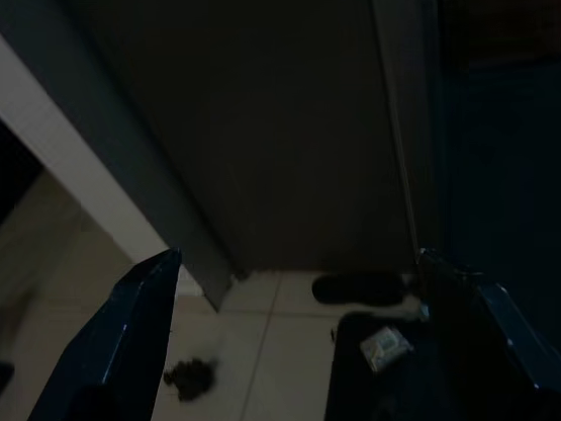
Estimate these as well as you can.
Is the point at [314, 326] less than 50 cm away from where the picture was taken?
Nope
